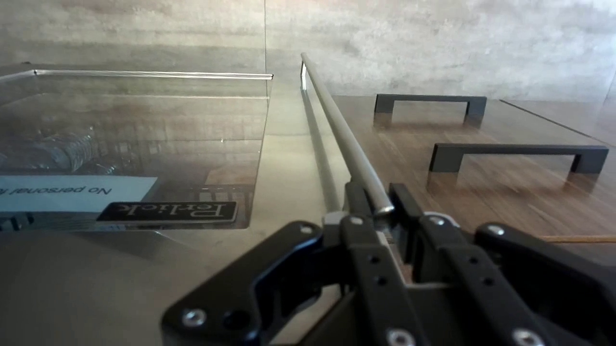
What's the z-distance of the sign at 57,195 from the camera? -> The sign at 57,195 has a depth from the camera of 27.3 centimetres.
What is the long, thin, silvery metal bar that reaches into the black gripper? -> It is the handle of a stainless steel appliance door.
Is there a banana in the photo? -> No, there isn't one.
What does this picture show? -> A black robotic gripper is at the metal handle of a glass-fronted stainless steel appliance, next to wood-look cabinetry with black handles.
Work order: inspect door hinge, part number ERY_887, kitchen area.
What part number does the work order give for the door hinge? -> ERY_887
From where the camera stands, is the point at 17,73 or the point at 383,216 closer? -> Weighing the point at 17,73 against the point at 383,216 for camera distance, the nearer is the point at 383,216.
